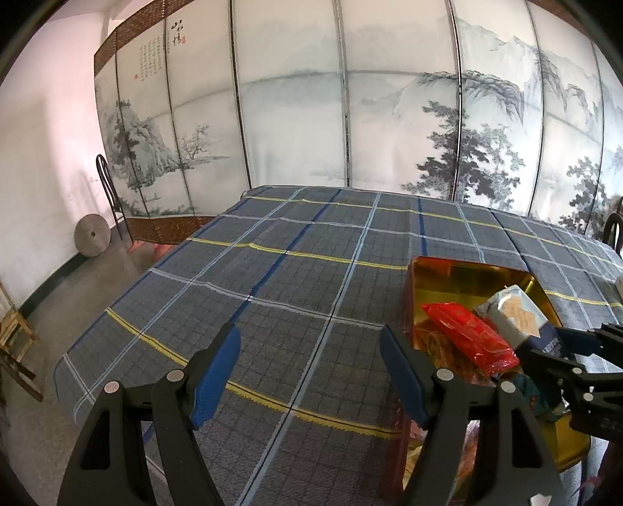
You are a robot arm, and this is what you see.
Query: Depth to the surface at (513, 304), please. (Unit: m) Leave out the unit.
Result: 0.136
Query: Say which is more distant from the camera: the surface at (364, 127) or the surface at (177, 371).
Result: surface at (364, 127)
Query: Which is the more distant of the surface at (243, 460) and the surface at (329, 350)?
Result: surface at (329, 350)
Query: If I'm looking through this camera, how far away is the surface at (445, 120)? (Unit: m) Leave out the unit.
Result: 0.734
